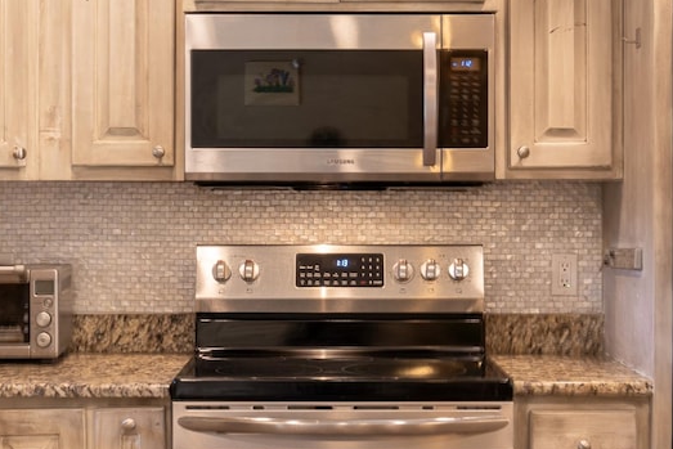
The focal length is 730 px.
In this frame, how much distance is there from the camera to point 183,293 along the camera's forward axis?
2277 mm

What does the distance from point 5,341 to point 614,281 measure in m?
1.74

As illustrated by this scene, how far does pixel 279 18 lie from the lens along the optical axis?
6.41 feet

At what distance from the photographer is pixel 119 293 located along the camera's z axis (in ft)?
7.46

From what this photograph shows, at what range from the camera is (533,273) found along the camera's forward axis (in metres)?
2.27

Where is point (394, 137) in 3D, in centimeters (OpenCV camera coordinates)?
(16, -24, 195)

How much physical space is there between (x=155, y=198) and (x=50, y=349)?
1.79 ft

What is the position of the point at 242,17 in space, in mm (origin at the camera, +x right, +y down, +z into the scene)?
(-255, -562, 1953)

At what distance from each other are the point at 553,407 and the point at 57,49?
5.29ft

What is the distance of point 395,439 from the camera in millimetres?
1738

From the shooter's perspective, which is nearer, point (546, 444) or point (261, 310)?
point (546, 444)

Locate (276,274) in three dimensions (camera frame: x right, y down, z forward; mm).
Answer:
(-178, 147, 2134)

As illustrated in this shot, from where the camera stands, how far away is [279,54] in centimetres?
195

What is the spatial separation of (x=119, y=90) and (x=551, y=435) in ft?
4.72

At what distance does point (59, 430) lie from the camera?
70.4 inches

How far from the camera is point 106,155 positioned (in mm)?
1978

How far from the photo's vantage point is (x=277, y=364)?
1992 millimetres

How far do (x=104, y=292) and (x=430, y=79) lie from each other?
1197mm

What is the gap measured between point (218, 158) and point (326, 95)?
13.3 inches

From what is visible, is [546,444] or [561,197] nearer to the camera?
[546,444]
